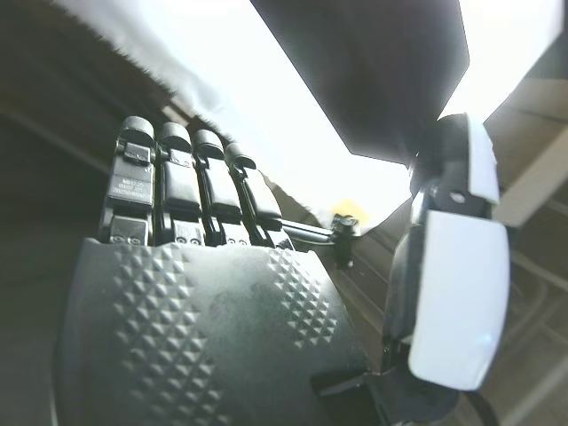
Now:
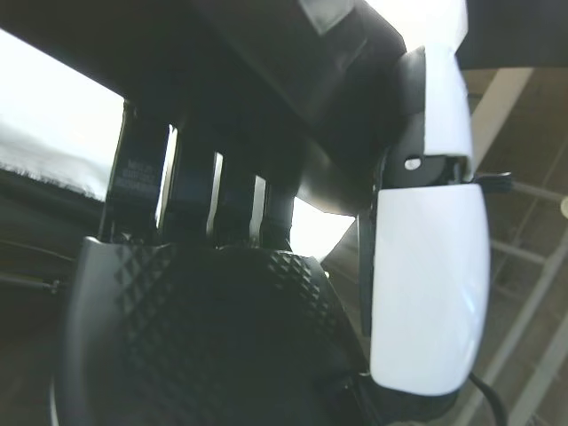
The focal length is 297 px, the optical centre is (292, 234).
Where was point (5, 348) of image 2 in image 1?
[92, 226]
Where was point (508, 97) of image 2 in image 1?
out of view
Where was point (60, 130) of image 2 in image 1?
[182, 44]
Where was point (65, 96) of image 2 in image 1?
[192, 17]
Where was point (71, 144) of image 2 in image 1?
[187, 58]
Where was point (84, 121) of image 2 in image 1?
[201, 41]
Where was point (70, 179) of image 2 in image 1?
[179, 89]
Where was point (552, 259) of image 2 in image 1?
out of view
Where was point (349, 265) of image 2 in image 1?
[389, 273]
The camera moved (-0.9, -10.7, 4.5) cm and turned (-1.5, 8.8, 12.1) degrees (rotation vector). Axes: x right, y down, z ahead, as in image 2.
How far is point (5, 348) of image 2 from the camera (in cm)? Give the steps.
In image 1: (92, 226)
Lens distortion: too large to triangulate
Depth by eye ≈ 39.9 cm
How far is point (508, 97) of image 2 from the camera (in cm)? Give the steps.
In image 1: out of view, so can't triangulate
Depth by eye ≈ 165.3 cm
